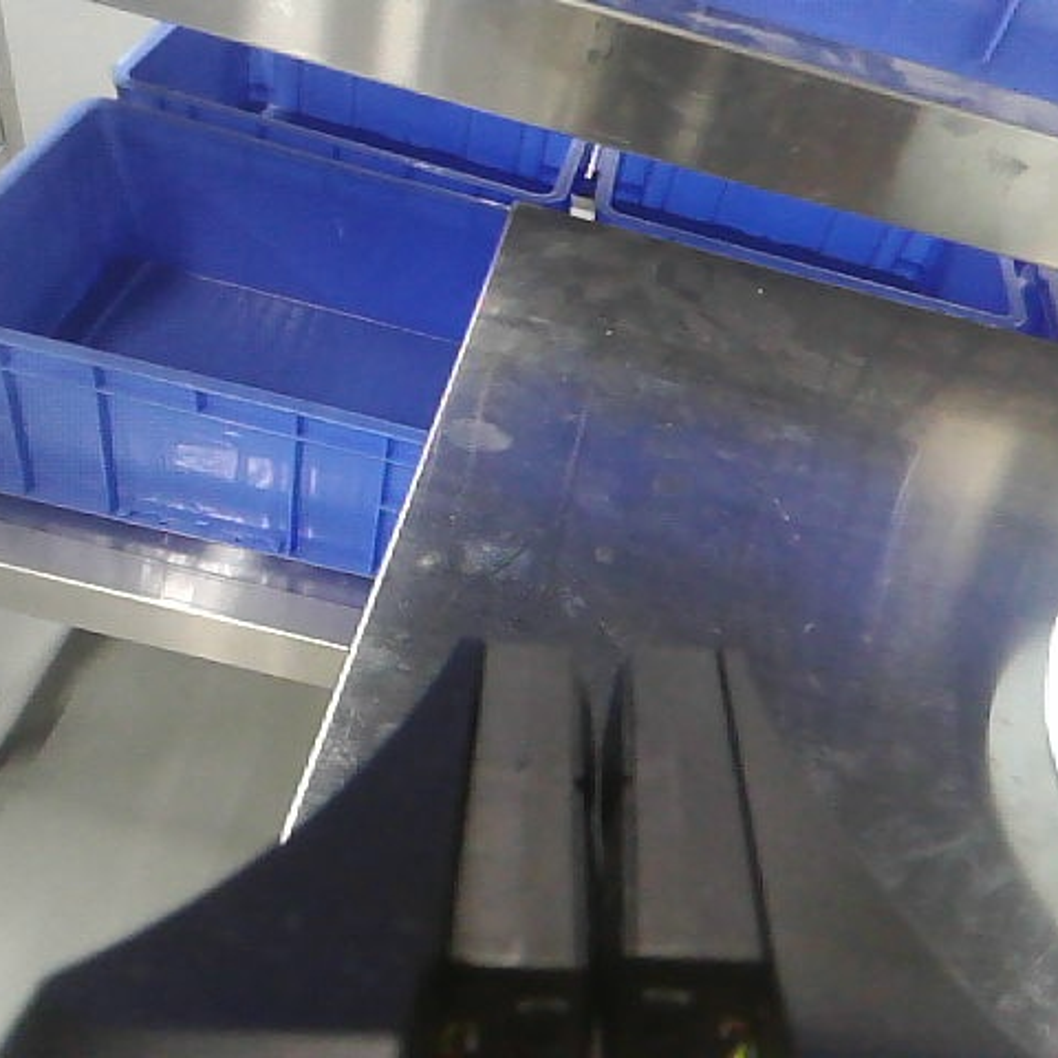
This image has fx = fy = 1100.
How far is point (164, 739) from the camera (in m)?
1.20
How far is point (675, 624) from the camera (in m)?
0.37
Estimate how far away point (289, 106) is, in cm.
120.5
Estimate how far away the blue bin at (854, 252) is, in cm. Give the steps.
Physical size ~ 41.2 cm
Opposite edges: (597, 182), (1022, 298)
Size in the image = sqrt((1022 - 597)**2 + (298 - 182)**2) = 441 px
Distance from the camera = focal length * physical size / size in the image = 1100 * 41.2 / 441 = 102.8 cm
